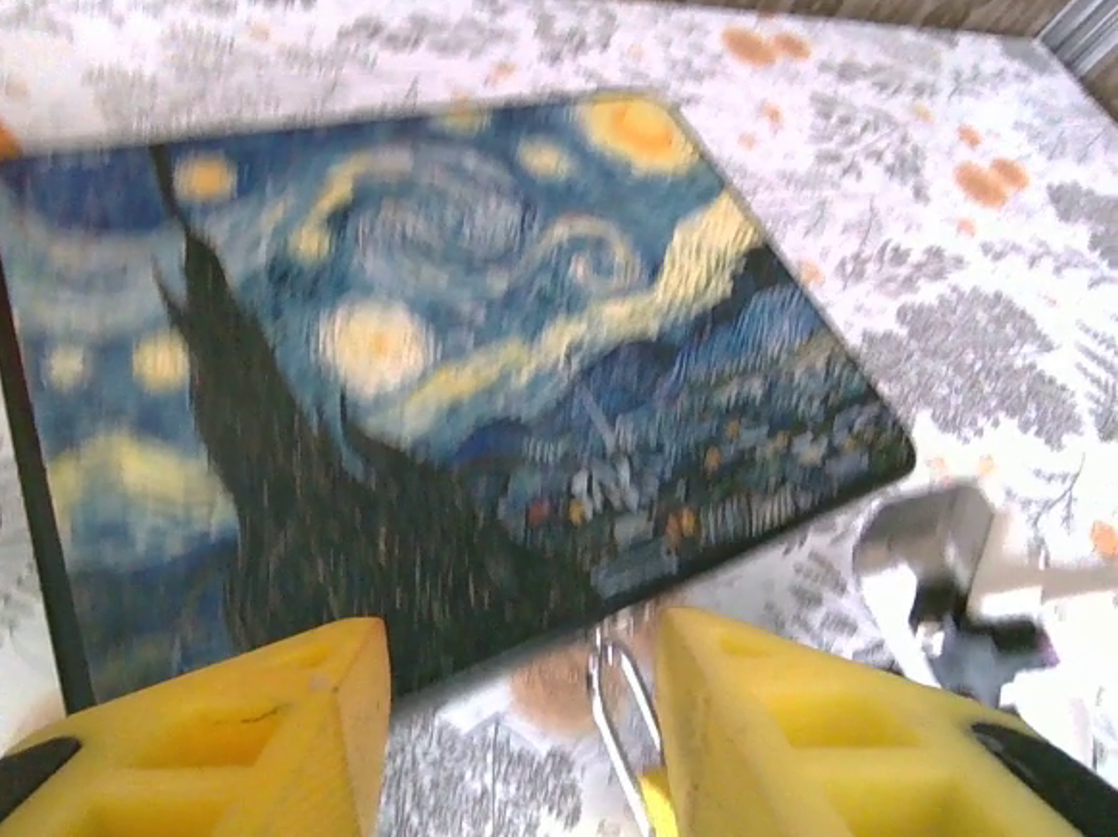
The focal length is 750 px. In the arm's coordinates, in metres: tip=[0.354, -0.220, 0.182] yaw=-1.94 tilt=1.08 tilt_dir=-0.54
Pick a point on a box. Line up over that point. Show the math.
Box: at (426, 337)
Going straight down, the gripper lands at: (413, 748)
Error right in the picture ≈ -0.004 m
Error up in the picture ≈ 0.105 m
Picture right, in the arm's axes = (cos(yaw), sin(yaw)) = (cos(-1.94), sin(-1.94)) = (-0.361, -0.933)
Picture up, in the arm's axes = (-sin(yaw), cos(yaw)) = (0.933, -0.361)
Move = error right × picture right + error up × picture up = -0.004 × (-0.361, -0.933) + 0.105 × (0.933, -0.361) = (0.099, -0.034) m
New position = tip + move = (0.354, -0.220) + (0.099, -0.034) = (0.453, -0.254) m
Distance to move = √(0.099² + (-0.034)²) = 0.105 m
Lined up before moving (within 0.02 m)? 0.105 ≥ 0.02, so no
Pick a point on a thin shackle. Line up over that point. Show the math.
Thin shackle: at (618, 712)
Going straight down, the gripper lands at: (413, 748)
Error right in the picture ≈ 0.084 m
Error up in the picture ≈ 0.026 m
Picture right, in the arm's axes = (cos(yaw), sin(yaw)) = (cos(-1.94), sin(-1.94)) = (-0.361, -0.933)
Picture up, in the arm's axes = (-sin(yaw), cos(yaw)) = (0.933, -0.361)
Move = error right × picture right + error up × picture up = 0.084 × (-0.361, -0.933) + 0.026 × (0.933, -0.361) = (-0.006, -0.088) m
New position = tip + move = (0.354, -0.220) + (-0.006, -0.088) = (0.348, -0.308) m
Distance to move = √((-0.006)² + (-0.088)²) = 0.088 m
Lined up before moving (within 0.02 m)? 0.088 ≥ 0.02, so no
